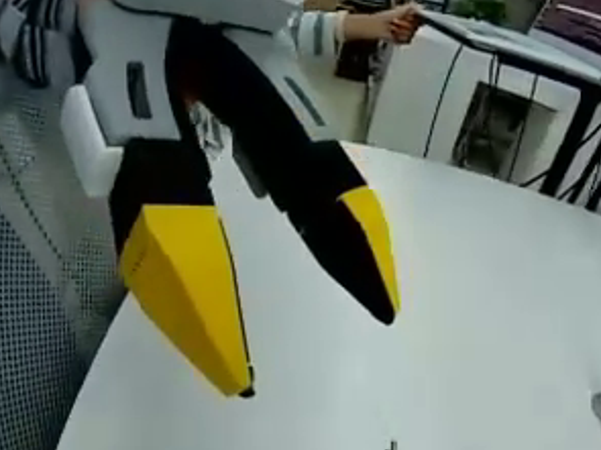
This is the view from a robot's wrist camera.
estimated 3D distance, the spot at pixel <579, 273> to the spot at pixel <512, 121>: 219 centimeters
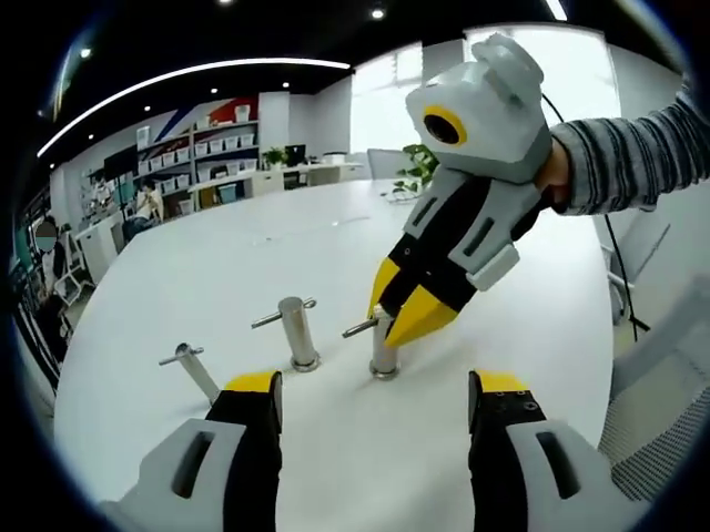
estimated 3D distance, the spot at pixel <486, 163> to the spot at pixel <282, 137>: 534 centimeters
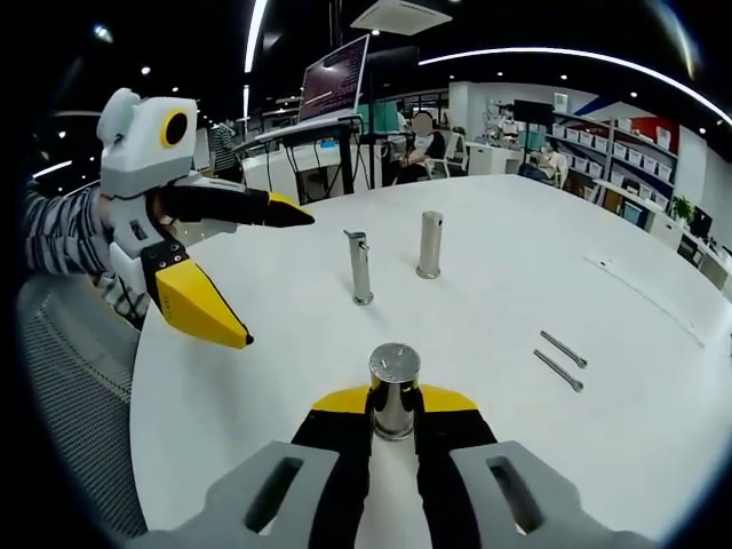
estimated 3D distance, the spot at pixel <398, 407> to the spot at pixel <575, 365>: 15 centimeters
